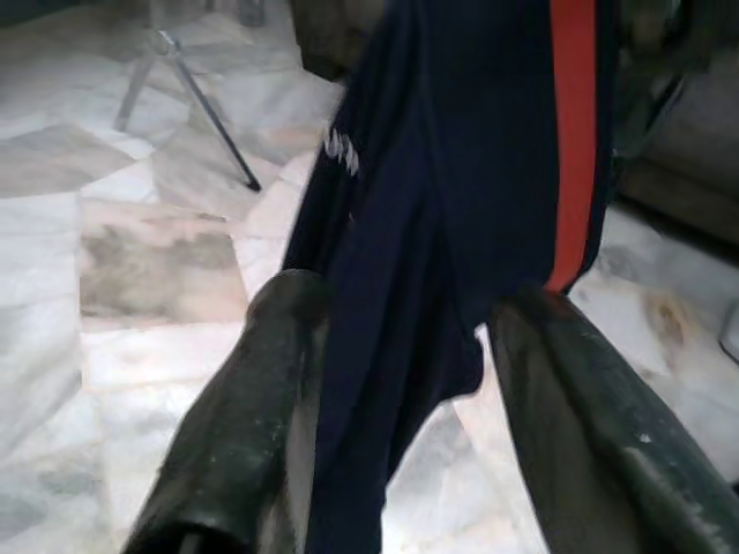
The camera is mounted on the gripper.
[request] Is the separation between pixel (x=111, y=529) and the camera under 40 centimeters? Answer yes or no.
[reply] No.
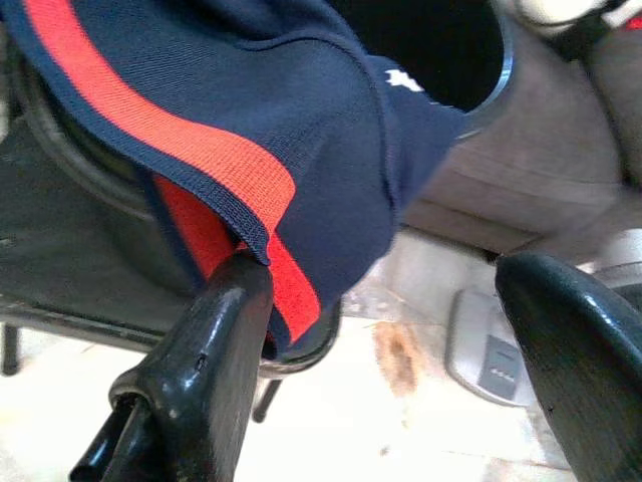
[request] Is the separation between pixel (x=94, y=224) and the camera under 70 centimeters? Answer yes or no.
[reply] Yes.
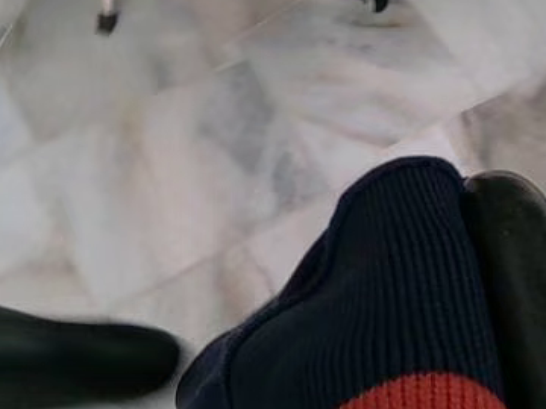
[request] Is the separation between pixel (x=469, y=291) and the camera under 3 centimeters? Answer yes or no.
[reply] No.
